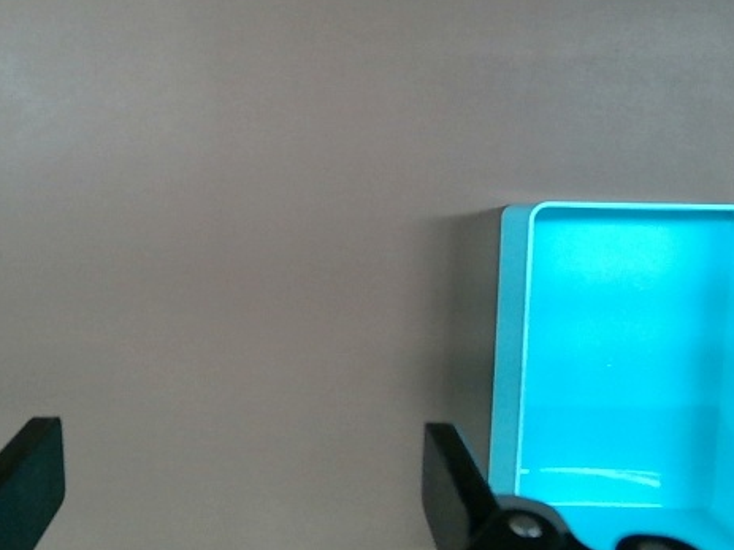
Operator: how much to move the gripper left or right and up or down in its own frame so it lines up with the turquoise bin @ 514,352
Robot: 20.6 cm to the right / 10.3 cm down
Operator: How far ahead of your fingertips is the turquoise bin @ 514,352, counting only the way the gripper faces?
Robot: 34.7 cm
